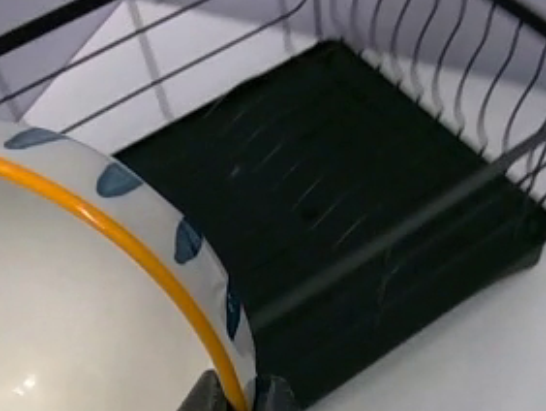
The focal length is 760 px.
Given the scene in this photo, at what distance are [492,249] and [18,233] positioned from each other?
1.568 feet

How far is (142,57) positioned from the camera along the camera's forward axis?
0.820 metres

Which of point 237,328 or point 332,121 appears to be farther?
point 332,121

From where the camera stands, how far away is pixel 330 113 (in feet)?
2.302

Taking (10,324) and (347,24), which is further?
(347,24)

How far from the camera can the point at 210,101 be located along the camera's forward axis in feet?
2.322

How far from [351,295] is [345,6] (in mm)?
333

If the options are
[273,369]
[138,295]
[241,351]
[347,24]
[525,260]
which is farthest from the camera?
[347,24]

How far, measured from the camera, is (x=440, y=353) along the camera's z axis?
1.871 feet

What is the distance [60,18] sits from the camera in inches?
22.66

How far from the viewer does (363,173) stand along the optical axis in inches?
25.87

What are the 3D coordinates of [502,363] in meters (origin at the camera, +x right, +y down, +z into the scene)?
(0.174, 0.119, 0.561)

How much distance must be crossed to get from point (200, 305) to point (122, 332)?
56 millimetres

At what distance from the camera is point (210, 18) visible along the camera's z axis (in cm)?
85.6

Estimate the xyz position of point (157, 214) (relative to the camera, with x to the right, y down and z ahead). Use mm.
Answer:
(-20, 2, 133)

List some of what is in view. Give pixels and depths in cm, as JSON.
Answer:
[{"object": "rack", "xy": [361, 123], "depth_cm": 69.0}]

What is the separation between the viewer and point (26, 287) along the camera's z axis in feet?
0.574

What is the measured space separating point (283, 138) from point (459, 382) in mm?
268
